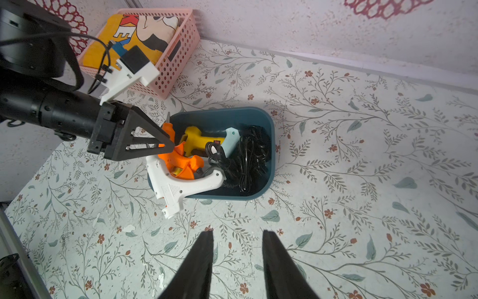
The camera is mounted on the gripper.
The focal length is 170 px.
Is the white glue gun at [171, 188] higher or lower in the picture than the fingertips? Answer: The white glue gun at [171, 188] is higher in the picture.
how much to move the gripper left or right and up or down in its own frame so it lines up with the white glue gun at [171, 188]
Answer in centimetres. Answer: It's 10.8 cm left and 9.1 cm down.
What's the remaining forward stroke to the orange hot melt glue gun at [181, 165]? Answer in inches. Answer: 8.0 in from the fingertips.
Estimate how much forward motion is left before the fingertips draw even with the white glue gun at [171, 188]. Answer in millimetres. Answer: The white glue gun at [171, 188]: 152 mm.
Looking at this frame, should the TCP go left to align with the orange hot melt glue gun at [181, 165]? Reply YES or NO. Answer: YES
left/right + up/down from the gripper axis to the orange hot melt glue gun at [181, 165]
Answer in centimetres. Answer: It's 10.6 cm left and 8.2 cm down.
